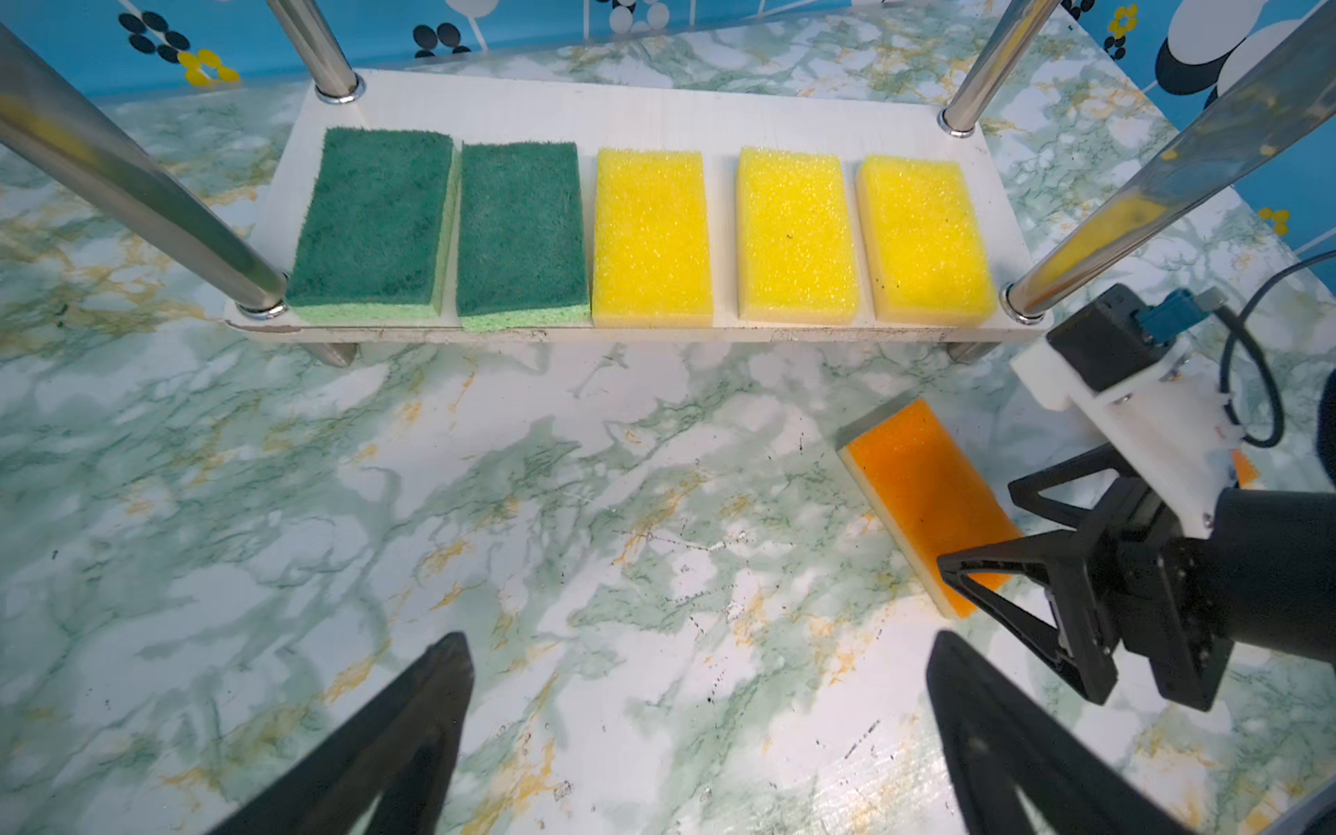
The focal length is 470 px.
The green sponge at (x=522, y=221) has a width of 7 centimetres.
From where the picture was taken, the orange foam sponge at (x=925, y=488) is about 30 centimetres away.
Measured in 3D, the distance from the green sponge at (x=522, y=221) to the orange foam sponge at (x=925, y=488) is 29 centimetres.
